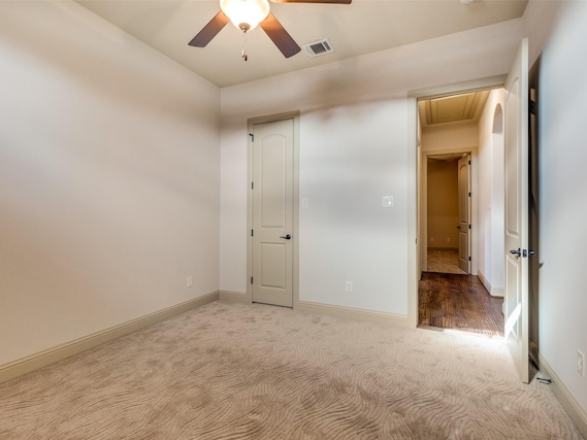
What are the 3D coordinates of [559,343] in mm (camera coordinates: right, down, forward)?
(1689, 787, 1916)

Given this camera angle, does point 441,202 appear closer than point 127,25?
No

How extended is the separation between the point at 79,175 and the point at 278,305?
2559 mm

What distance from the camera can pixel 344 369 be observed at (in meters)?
2.23

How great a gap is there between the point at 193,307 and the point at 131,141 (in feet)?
6.71

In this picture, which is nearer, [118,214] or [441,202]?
[118,214]

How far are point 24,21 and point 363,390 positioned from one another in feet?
11.7

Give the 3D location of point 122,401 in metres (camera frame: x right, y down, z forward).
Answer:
(-1.06, 1.12, 1.80)

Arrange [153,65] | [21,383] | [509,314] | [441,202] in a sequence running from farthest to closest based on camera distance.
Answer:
[441,202], [153,65], [509,314], [21,383]

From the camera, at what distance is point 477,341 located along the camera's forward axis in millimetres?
2779

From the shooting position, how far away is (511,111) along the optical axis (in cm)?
242

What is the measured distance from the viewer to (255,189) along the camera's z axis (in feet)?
13.0

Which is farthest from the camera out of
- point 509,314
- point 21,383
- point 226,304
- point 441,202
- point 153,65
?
point 441,202

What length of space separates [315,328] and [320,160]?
1.89 metres

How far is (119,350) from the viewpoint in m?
2.50

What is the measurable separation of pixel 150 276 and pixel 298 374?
191cm

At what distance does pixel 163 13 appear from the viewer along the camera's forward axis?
8.57 feet

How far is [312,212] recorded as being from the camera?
3587 millimetres

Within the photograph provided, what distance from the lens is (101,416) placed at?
1665 millimetres

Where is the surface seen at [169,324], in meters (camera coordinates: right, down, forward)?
(-1.33, 1.12, 3.14)

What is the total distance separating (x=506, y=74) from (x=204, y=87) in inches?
131

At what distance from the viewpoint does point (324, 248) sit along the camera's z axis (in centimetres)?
352

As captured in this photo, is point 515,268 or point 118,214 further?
point 118,214
